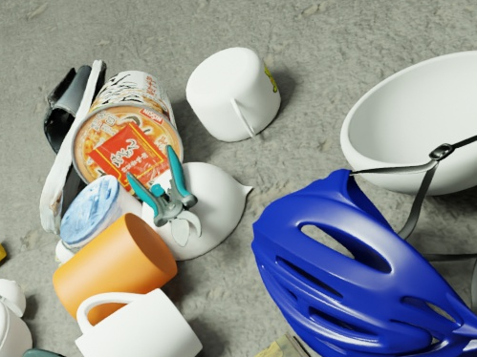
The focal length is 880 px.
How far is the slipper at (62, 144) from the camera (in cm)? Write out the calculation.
Opposite edges: (82, 65), (51, 233)
Physical size parallel to the image plane ~ 20.7 cm
Size in the image = sqrt((82 - 51)**2 + (233 - 65)**2) = 171 px
Depth = focal length * physical size / size in the image = 880 * 20.7 / 171 = 106.5 cm
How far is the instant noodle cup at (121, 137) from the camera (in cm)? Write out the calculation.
Opposite edges: (129, 70), (129, 190)
Physical size parallel to the image plane ~ 13.8 cm
Size in the image = 190 - 70 = 120 px
Depth = focal length * physical size / size in the image = 880 * 13.8 / 120 = 101.2 cm
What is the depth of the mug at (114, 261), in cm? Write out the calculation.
Opposite edges: (67, 310), (160, 236)
Physical size parallel to the image plane ~ 11.6 cm
Size in the image = sqrt((160 - 67)**2 + (310 - 236)**2) = 119 px
Depth = focal length * physical size / size in the image = 880 * 11.6 / 119 = 85.8 cm
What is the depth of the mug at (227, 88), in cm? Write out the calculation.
Opposite edges: (204, 59), (256, 136)
Physical size parallel to the image plane ~ 10.3 cm
Size in the image = sqrt((256 - 204)**2 + (136 - 59)**2) = 93 px
Depth = focal length * physical size / size in the image = 880 * 10.3 / 93 = 97.5 cm
